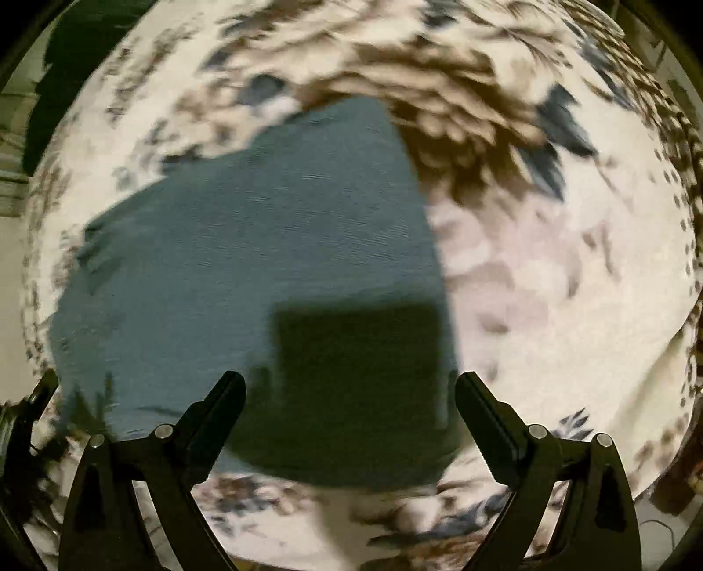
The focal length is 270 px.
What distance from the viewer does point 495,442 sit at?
6.6 cm

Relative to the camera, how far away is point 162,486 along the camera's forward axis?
39mm

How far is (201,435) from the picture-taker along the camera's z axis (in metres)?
0.07
